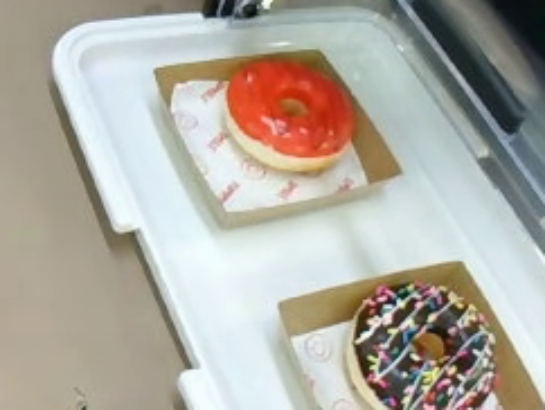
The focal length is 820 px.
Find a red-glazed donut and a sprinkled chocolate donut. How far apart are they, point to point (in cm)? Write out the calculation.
Red-glazed donut: pixel (289, 116), depth ≈ 56.8 cm
Sprinkled chocolate donut: pixel (424, 348), depth ≈ 47.4 cm
Offset in the image plane ≈ 16.8 cm
Depth offset = 56.8 - 47.4 = 9.4 cm
Total distance = √(offset in the image plane² + depth offset²) = √(16.8² + 9.4²) = 19.3 cm
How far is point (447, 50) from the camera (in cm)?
39.9
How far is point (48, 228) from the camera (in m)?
0.492
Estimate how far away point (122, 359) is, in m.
0.456
